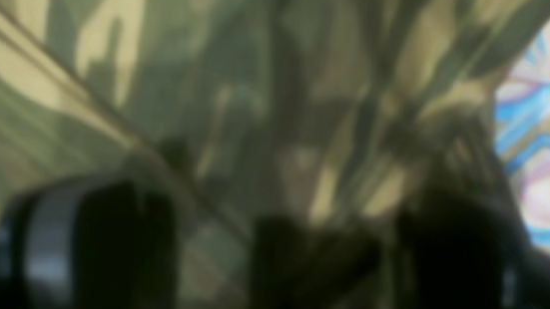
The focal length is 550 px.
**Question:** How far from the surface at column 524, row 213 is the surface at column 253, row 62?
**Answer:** 11.1 centimeters

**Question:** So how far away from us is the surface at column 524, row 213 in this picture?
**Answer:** About 19.6 centimeters from the camera.

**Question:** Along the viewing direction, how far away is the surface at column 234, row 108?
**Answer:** Looks like 15.7 centimeters.

